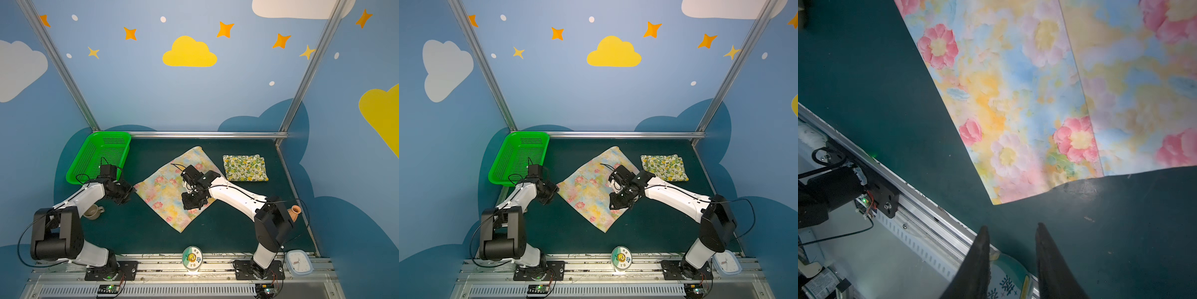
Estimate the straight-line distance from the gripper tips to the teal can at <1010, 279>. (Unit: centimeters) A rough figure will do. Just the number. 18
